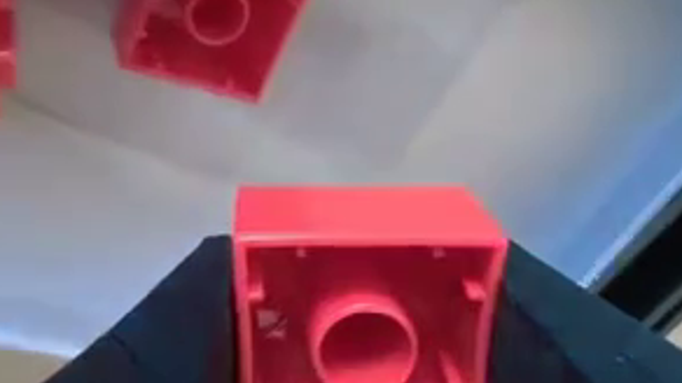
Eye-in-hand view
Q1. Check if point (461, 36) is closer to camera than point (526, 286).
A1. No.

Q2. What distance separates the red block @ (360, 328) from point (524, 138)?
A2. About 15.8 cm.

Q3. At what distance from the camera does the red block @ (360, 328) appear?
A3. Roughly 9.7 cm from the viewpoint.

Q4. is point (524, 138) behind point (643, 288) depth-wise
A4. No.

Q5. I want to know how far point (290, 101) is from the camera.
A5. 20.4 cm.

Q6. Which lies at the greater depth: point (339, 246) or point (491, 169)?
A6. point (491, 169)

Q7. In three-dimensional space, how far apart are point (643, 288) and point (290, 101)?
A7. approx 16.0 cm

